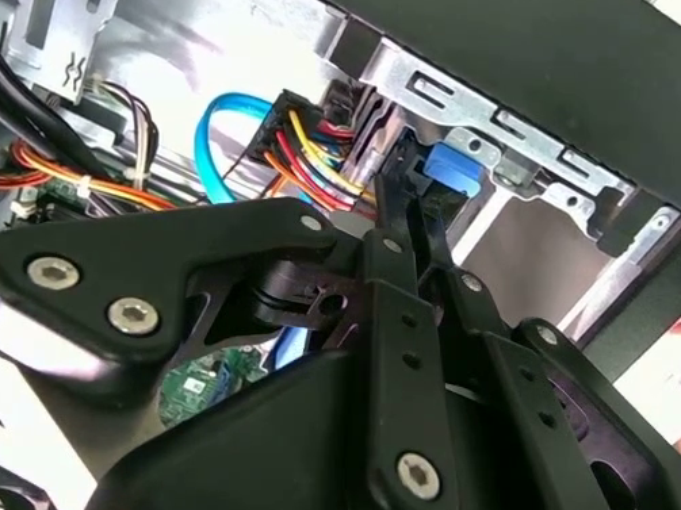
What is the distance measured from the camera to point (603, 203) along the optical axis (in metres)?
0.15

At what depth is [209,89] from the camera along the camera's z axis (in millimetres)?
302

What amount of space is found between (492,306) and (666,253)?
7.1cm

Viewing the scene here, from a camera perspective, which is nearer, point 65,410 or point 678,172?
point 65,410

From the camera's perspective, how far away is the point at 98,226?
0.08 metres

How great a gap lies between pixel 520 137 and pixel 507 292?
0.425ft

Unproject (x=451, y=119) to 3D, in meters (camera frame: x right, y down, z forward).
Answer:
(0.029, -0.035, 0.138)

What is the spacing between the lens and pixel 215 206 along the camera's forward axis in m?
0.10

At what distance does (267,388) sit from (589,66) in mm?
108

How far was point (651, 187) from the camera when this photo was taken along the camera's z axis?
0.463 feet

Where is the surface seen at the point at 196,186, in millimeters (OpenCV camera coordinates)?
(-88, -42, 331)

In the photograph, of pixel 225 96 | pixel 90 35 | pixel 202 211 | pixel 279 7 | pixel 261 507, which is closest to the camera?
pixel 261 507

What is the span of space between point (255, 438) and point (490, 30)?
0.343 ft

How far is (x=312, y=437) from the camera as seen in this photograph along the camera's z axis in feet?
0.23

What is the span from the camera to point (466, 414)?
0.09 metres

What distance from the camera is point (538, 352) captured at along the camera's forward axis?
0.11m

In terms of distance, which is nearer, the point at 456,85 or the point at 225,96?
the point at 456,85

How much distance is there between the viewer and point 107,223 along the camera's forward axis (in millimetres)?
84

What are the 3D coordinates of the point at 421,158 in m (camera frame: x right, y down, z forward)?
(0.024, -0.029, 0.159)

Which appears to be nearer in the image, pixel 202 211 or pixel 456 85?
pixel 202 211

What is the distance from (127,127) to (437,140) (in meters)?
0.22

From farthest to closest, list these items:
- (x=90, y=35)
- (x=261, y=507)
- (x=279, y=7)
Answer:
1. (x=90, y=35)
2. (x=279, y=7)
3. (x=261, y=507)
